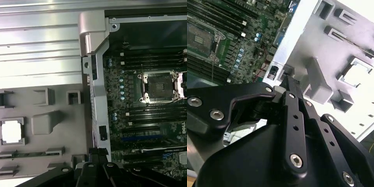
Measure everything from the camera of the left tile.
The tray at pixel <37, 106> is how far from the camera? Answer in inches. Format: JSON
=> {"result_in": 14.2}
what depth is the cpu at pixel <12, 131> at
Answer in inches. Format: JSON
=> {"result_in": 13.4}
how far apart the cpu at pixel <12, 131> and pixel <62, 96>
Answer in inches. Format: JSON
=> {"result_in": 5.4}
How far is pixel <100, 63> from me, looking through this camera? Answer in inches. Format: JSON
=> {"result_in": 8.9}
Range to pixel <48, 95>? Answer in inches. Format: JSON
=> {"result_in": 12.9}
How far is pixel <186, 96> to the tray at pixel <37, 106>? Answer in inches. Format: JSON
=> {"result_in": 13.9}
